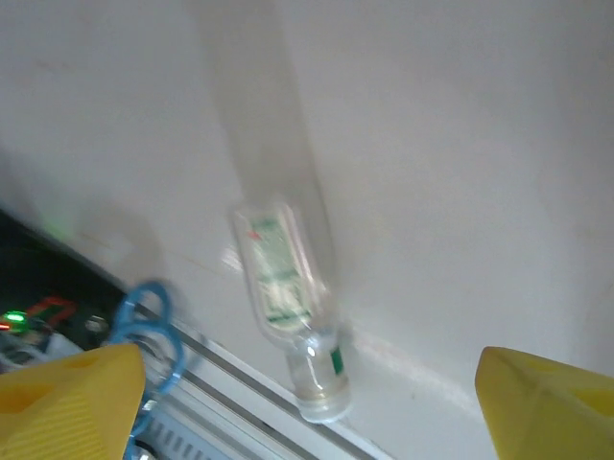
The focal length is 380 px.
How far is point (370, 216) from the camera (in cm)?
28.3
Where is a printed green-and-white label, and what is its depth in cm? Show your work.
Position in the image: (280, 282)
Endpoints: (266, 217), (291, 330)
Span in the image = sqrt((291 - 266)^2 + (330 - 217)^2) = 116 px
Real span ≈ 7.8 cm
Distance from the camera = focal length * real span / span in the image = 380 * 7.8 / 116 = 25.6 cm
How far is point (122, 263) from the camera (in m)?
0.343
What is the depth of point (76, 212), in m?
0.351
